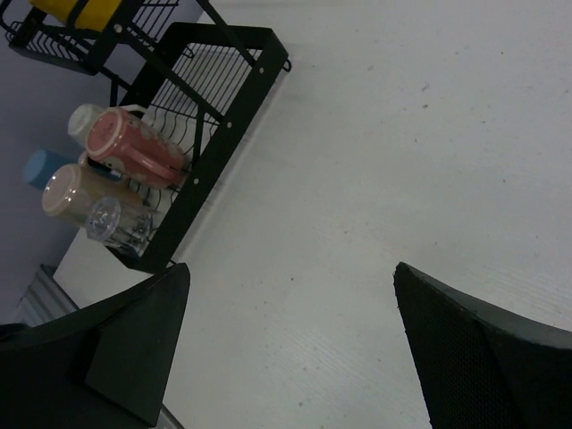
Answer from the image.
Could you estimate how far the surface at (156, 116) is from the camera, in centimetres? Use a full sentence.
The distance from the camera to the surface at (156, 116) is 66.6 centimetres.
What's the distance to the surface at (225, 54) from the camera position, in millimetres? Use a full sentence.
The surface at (225, 54) sits 644 millimetres from the camera.
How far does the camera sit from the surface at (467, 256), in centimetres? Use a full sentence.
The estimated depth of the surface at (467, 256) from the camera is 34.7 centimetres.
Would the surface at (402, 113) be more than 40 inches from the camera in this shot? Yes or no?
no
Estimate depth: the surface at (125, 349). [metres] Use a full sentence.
The surface at (125, 349) has a depth from the camera of 0.093 metres.
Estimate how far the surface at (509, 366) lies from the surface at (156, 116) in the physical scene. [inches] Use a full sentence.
Measured point to point, the surface at (156, 116) and the surface at (509, 366) are 27.8 inches apart.
